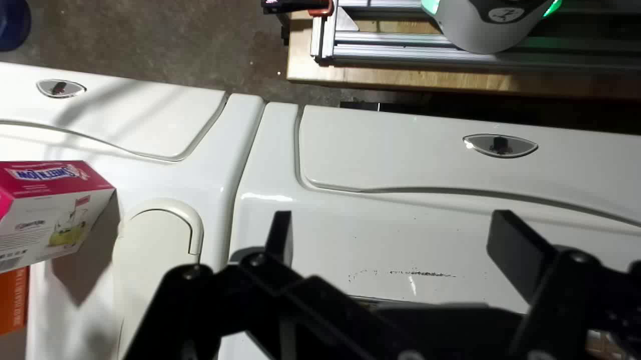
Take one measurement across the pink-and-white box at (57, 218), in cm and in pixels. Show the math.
True size: about 13.4 cm
Edge pixels: (57, 161), (57, 256)
Size in pixels = 256 - 161 = 95 px
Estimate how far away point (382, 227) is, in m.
0.480
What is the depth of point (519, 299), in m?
0.448
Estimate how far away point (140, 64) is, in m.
1.575
